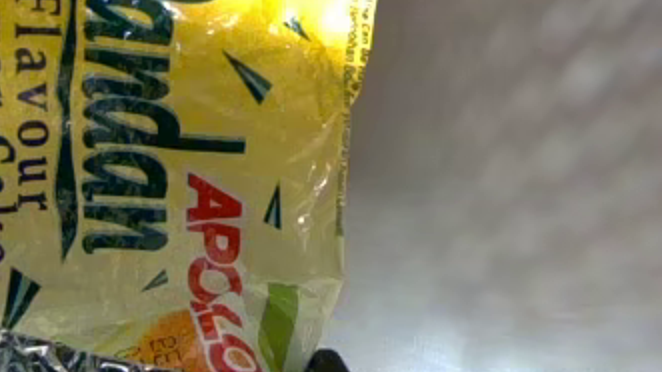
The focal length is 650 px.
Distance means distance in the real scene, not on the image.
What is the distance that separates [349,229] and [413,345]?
0.118ft

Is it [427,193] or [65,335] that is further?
[427,193]

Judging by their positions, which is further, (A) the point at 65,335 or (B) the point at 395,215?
(B) the point at 395,215

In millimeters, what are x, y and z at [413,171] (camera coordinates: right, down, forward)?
(22, -4, 179)

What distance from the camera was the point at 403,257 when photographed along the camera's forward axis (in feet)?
0.59

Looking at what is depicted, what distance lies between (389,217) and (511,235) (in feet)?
0.11

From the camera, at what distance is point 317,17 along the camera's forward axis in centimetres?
9.6

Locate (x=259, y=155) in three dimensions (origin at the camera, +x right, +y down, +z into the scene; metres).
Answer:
(-0.011, -0.005, 0.098)

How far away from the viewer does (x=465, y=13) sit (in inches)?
7.00

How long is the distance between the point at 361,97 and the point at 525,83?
0.04m

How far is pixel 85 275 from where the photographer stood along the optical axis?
0.327 feet

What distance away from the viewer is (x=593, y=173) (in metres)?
0.18

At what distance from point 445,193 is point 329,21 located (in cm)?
9.2

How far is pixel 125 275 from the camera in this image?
3.94 inches

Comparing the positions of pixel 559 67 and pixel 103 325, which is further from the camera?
pixel 559 67

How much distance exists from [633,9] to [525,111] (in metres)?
0.04

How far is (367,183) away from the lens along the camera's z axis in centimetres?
17.8

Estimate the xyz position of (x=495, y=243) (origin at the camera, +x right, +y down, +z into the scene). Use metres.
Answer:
(0.044, 0.015, 0.180)

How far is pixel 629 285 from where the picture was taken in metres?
0.18

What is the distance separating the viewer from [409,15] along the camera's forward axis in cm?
17.7

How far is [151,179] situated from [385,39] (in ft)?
0.32
